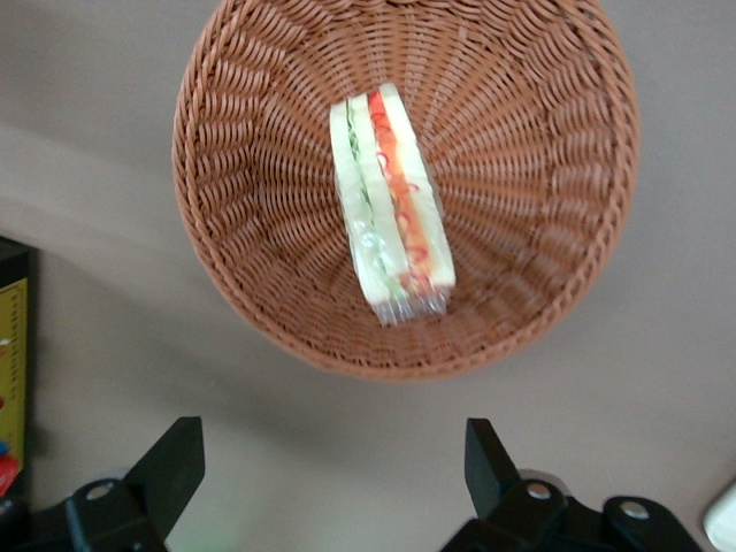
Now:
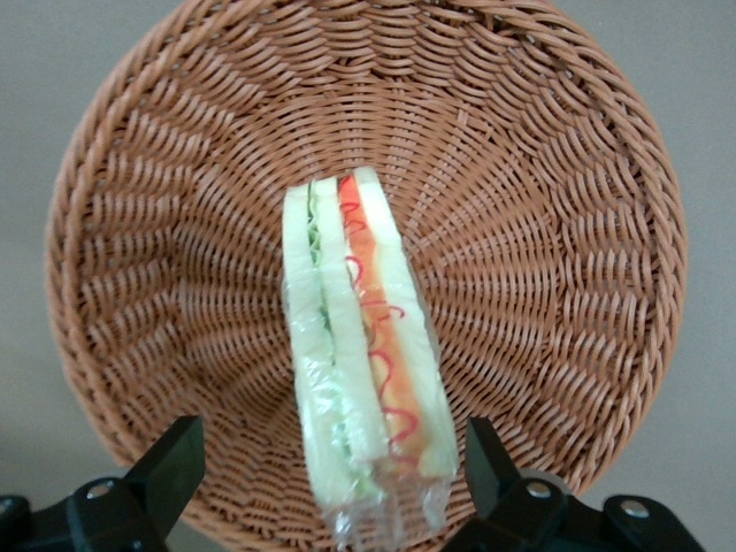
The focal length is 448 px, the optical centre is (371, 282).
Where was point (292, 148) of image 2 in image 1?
[331, 74]
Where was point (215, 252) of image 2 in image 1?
[283, 160]
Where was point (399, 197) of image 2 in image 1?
[416, 104]
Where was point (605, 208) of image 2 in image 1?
[577, 97]
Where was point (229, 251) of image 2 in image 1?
[292, 159]
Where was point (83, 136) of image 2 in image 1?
[188, 82]
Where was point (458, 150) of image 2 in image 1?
[460, 60]
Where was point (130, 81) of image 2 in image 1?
[214, 37]
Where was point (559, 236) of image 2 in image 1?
[546, 123]
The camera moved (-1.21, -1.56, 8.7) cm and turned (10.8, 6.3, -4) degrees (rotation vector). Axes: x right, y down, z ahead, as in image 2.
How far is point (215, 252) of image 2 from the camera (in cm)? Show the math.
In image 1: (283, 160)
Lens distortion: small
With the camera's turn undone = (283, 160) rotated by (-10.8, -6.3, 4) degrees = (240, 238)
Shift in x = 240 − 215 = 25 px
Pixels from centre = 240 − 371 = -131 px
Depth = (focal length × move right − pixels from centre × move ahead) / shift = (448 × (-1.21) − (-131) × 8.7) / 25 = (-542.08 − (-1139.7)) / 25 = 597.62 / 25 = 23.9 cm
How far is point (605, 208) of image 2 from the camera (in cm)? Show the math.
In image 1: (577, 97)
Lens distortion: small
With the camera's turn undone = (577, 97) rotated by (-10.8, -6.3, 4) degrees = (519, 207)
Shift in x = 519 − 605 = -86 px
Pixels from centre = 519 − 371 = 148 px
Depth = (focal length × move right − pixels from centre × move ahead) / shift = (448 × (-1.21) − 148 × 8.7) / (-86) = (-542.08 − 1287.6) / (-86) = -1829.68 / (-86) = 21.3 cm
